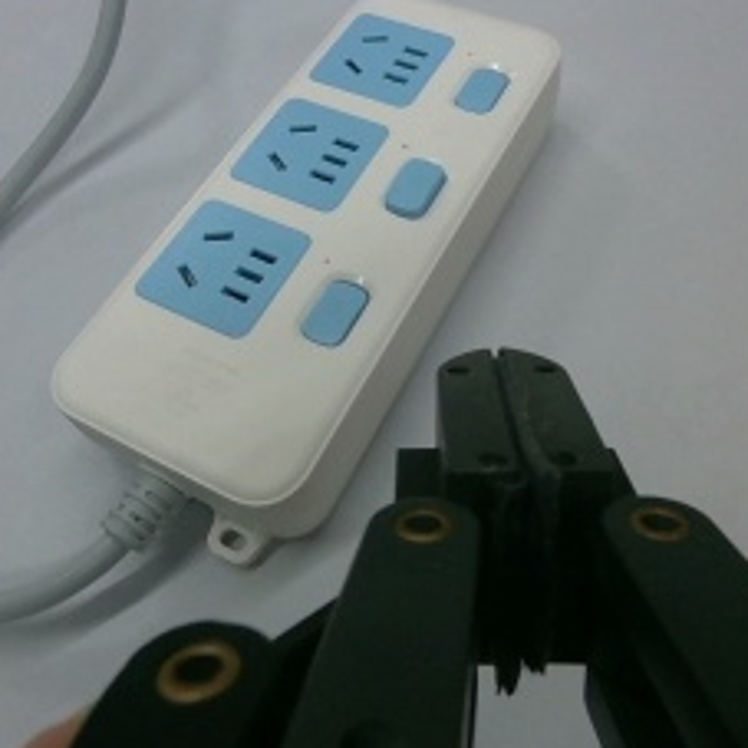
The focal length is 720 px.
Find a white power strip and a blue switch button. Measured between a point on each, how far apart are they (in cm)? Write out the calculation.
White power strip: pixel (232, 370), depth ≈ 16.6 cm
Blue switch button: pixel (337, 308), depth ≈ 17.3 cm
Difference across the image ≈ 2.8 cm
Depth difference = 17.3 − 16.6 = 0.7 cm
Total distance = √(difference across the image² + depth difference²) = √(2.8² + 0.7²) = 2.9 cm
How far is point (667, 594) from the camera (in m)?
0.06
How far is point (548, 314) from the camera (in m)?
0.20
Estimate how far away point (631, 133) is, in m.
0.23
